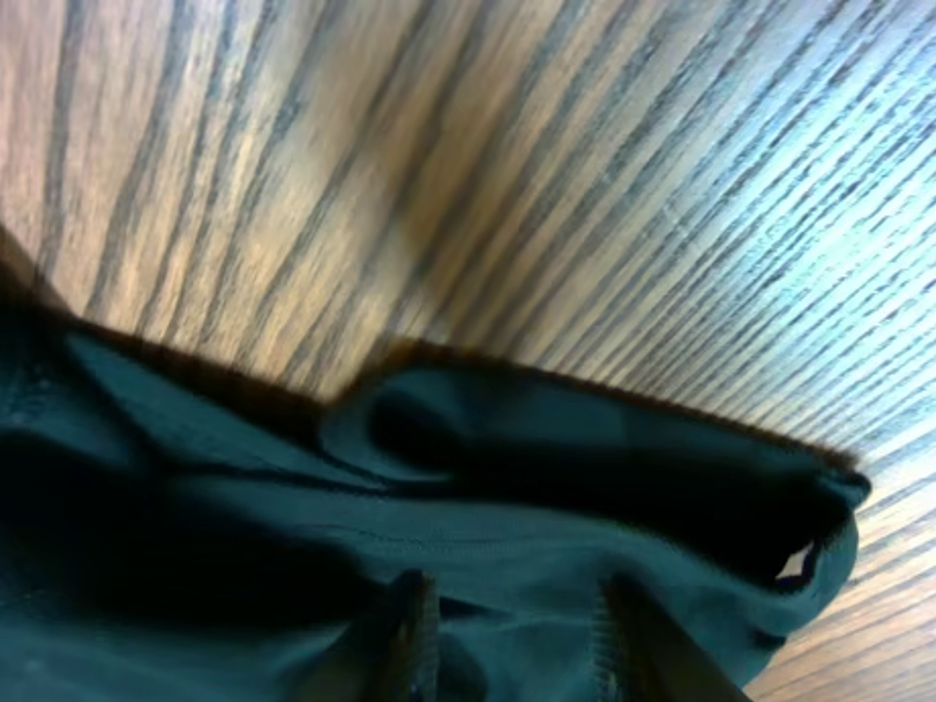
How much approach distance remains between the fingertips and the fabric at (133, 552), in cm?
Approximately 3.3 cm.
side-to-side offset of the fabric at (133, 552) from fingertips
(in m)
Estimate: 0.077 m left.
